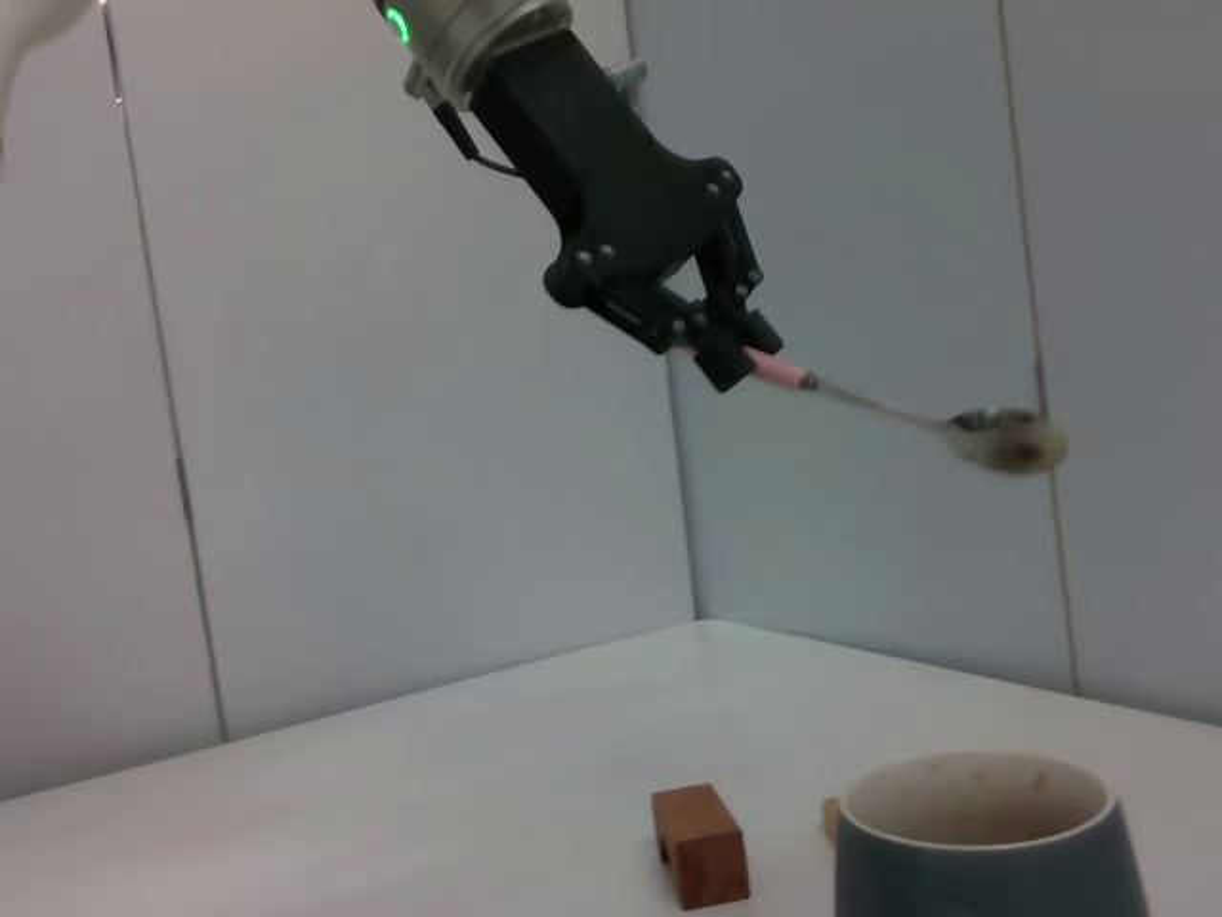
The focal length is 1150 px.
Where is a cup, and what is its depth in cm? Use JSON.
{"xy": [913, 822], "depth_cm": 37.1}
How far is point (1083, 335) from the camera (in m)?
0.665
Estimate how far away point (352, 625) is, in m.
0.877
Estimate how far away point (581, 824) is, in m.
0.590
